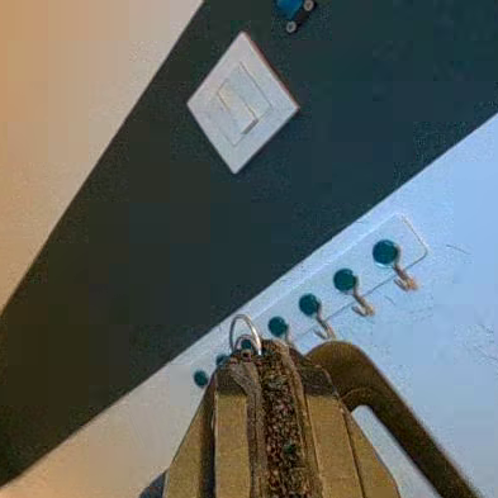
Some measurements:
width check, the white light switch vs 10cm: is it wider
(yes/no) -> no
